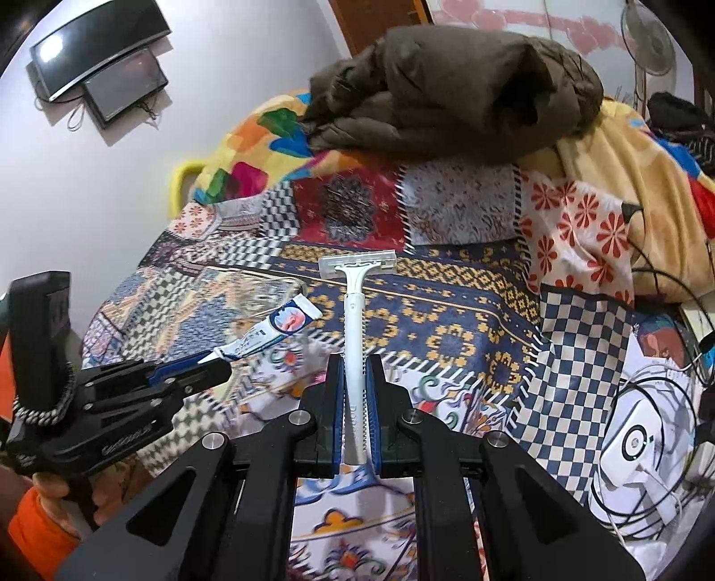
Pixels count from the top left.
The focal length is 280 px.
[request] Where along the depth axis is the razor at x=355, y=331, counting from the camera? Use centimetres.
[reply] About 12.2 cm.
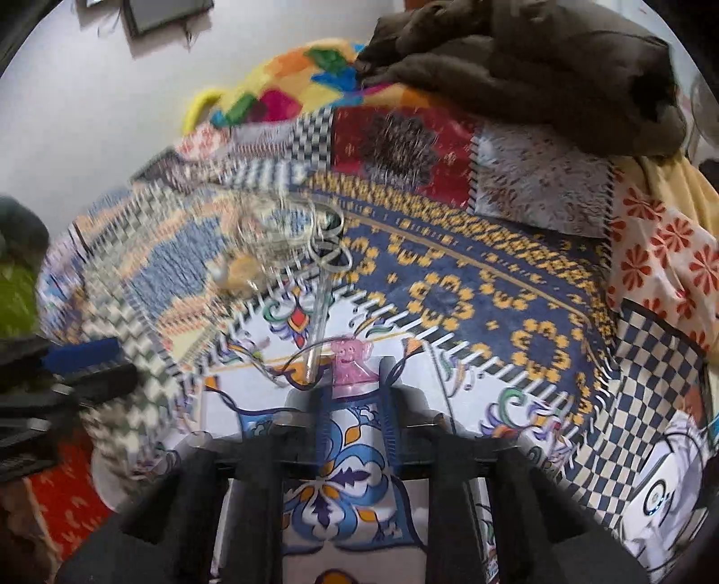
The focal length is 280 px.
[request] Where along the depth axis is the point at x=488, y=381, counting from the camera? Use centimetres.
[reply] About 13.2 cm.
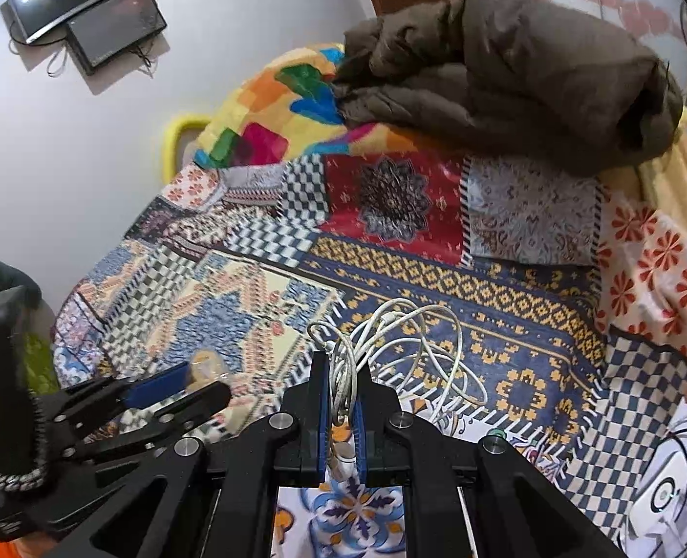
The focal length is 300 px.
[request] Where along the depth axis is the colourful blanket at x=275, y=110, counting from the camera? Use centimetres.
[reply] About 56.8 cm.
